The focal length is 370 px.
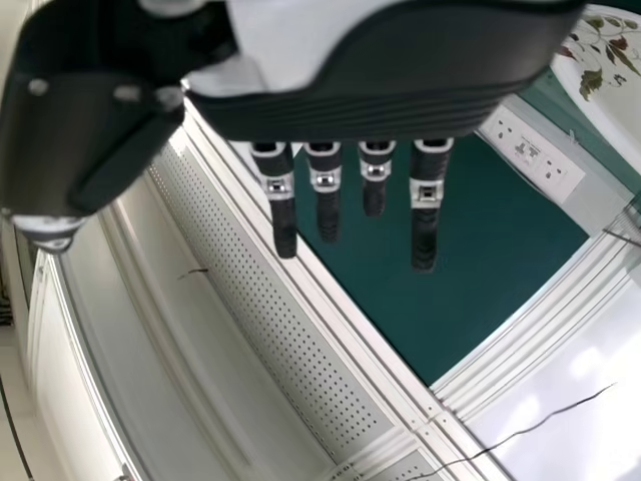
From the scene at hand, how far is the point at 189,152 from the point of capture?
110.6 centimetres

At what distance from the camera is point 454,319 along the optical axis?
0.70 m

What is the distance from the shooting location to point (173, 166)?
3.773 ft

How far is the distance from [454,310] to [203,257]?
73.4 cm

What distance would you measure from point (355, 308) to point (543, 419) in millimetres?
446

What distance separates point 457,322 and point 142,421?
624mm

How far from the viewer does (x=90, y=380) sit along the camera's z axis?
1.820ft

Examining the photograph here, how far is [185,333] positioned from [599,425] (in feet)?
2.94

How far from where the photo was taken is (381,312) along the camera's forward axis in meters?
0.78

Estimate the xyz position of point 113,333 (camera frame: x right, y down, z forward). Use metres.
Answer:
(-0.495, 0.207, 0.685)

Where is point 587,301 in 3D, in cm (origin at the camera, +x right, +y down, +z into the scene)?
(41.9, 11.6, 57.6)

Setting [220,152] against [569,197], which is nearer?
[569,197]

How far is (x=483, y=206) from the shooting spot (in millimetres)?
677

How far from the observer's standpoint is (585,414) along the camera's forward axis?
0.56 meters

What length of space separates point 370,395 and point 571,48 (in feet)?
2.41

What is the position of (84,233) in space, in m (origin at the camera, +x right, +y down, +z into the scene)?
(-0.682, -0.003, 0.829)

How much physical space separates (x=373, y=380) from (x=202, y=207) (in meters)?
0.69

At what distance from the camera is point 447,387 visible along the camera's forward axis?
0.70m

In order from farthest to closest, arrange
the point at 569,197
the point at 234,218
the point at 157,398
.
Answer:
the point at 234,218 → the point at 157,398 → the point at 569,197

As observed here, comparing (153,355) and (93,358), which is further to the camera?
(153,355)

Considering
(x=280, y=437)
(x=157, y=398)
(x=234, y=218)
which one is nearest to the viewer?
(x=157, y=398)

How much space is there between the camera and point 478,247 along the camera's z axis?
68.0cm

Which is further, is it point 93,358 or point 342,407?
point 342,407
